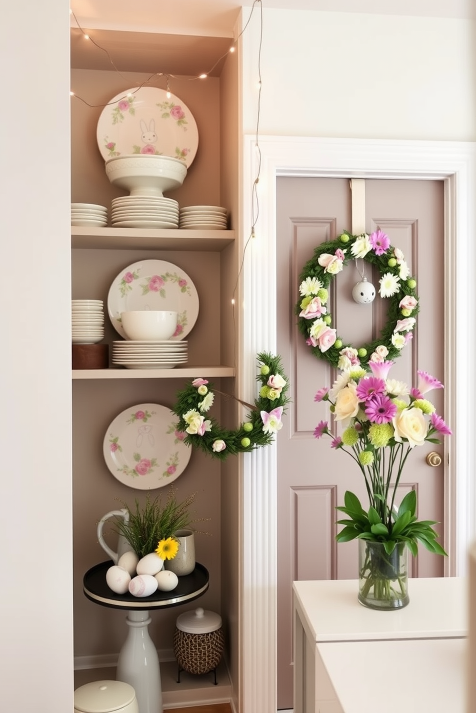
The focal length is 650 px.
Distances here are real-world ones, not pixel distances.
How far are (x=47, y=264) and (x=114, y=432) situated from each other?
40.3 inches

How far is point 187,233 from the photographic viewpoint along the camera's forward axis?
245 cm

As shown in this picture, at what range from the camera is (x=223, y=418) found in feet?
9.20

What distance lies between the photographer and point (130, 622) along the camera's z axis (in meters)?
2.43

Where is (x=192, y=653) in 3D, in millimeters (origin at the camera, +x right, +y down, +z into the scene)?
(-179, 1164, 2553)

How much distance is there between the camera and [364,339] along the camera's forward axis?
256 centimetres

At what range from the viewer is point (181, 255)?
283 centimetres

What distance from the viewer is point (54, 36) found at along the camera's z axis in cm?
191

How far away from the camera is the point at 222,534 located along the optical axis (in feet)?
9.35

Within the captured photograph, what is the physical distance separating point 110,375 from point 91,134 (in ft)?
3.56

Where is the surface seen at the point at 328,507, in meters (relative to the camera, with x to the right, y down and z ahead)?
(0.36, 0.59, 2.56)

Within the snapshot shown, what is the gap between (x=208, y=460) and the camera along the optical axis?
2.87m

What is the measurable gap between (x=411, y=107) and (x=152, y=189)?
1043 millimetres

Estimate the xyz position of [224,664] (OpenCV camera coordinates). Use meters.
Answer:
(-0.06, 1.32, 2.78)

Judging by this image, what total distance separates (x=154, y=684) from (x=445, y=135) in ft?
7.70

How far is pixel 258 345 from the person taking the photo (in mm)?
2389

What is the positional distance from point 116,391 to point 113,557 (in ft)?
2.25

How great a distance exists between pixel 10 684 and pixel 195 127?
7.13 feet
